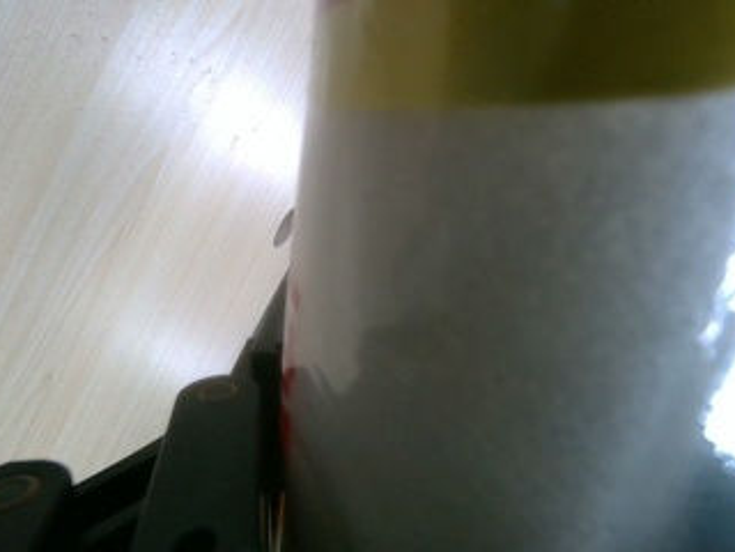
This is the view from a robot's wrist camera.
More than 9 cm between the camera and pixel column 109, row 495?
No.

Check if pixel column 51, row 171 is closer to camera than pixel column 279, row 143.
Yes.

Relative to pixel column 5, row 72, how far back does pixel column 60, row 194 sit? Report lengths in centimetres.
4.1 cm.

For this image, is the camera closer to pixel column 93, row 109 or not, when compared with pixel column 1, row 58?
No.

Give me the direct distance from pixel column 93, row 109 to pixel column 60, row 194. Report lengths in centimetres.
4.0 cm.

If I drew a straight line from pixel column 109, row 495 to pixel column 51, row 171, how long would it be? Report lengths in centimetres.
19.0 cm.

